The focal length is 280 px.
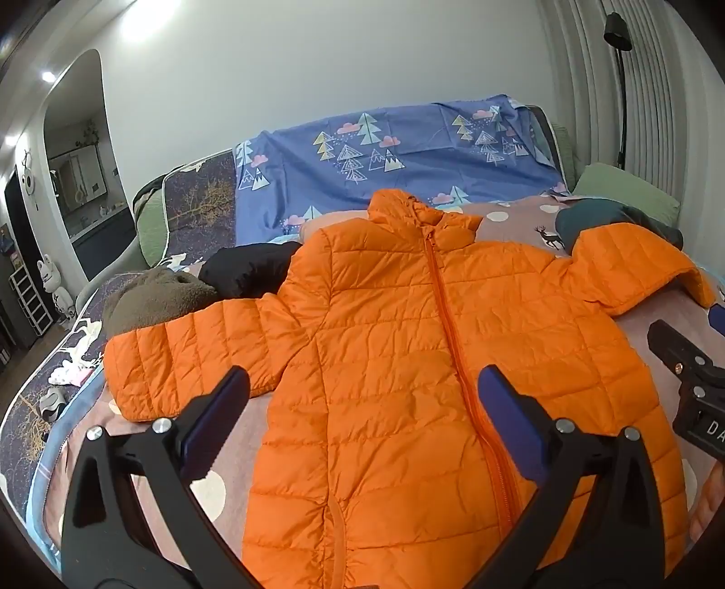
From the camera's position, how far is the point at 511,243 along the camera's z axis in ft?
1.47

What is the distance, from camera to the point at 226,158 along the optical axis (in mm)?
1085

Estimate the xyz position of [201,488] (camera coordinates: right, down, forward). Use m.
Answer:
(-0.173, 0.213, 0.204)

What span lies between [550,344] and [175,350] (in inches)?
20.27

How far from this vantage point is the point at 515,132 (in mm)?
974

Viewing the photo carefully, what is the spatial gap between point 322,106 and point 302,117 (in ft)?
0.34

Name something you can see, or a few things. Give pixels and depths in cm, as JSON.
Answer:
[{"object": "orange puffer jacket", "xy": [408, 345], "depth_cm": 32.8}, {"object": "black garment", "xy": [245, 272], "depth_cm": 42.2}]

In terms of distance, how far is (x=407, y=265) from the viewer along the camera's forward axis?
0.41 m

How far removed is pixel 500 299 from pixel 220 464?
0.41m

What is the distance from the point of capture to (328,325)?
1.208ft

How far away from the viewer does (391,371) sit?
0.29 m

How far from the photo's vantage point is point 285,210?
3.524 feet

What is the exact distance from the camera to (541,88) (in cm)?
100.7

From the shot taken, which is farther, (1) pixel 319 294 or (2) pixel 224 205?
(2) pixel 224 205

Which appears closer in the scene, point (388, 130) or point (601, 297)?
point (601, 297)

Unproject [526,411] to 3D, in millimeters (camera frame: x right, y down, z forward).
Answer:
(52, 39, 72)

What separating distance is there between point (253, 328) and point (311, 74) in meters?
1.23

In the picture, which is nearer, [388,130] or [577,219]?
[577,219]
